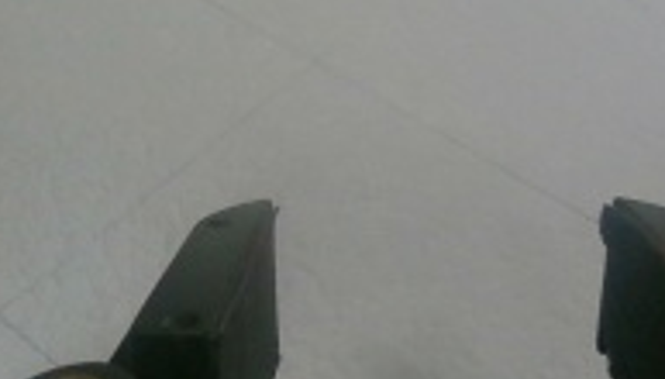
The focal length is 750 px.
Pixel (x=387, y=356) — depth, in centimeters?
~14 cm
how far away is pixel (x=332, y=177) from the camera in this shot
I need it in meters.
~0.16 m
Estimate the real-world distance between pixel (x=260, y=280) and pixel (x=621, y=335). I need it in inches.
~2 in
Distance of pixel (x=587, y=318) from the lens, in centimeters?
~14 cm
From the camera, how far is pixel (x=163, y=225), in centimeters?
~15 cm
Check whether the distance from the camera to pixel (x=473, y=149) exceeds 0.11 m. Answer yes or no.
yes
